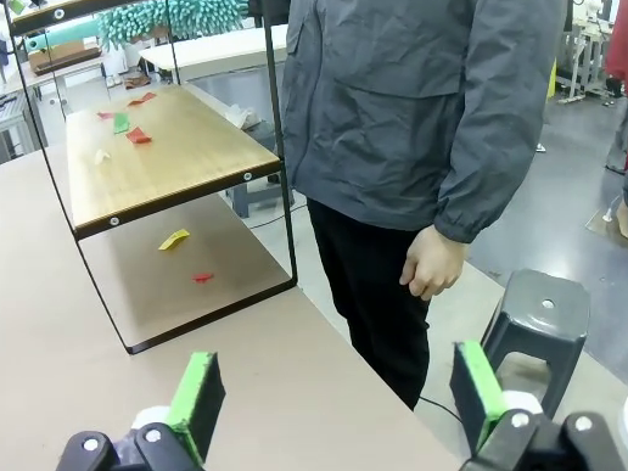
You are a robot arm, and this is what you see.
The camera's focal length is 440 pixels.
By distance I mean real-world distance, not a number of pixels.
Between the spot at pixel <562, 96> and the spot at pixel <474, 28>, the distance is 429.1 cm.
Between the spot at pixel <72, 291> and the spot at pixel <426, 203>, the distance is 50.9 cm.
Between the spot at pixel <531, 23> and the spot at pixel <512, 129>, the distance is 12.4 cm.
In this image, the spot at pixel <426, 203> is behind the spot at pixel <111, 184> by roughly 22.2 cm.
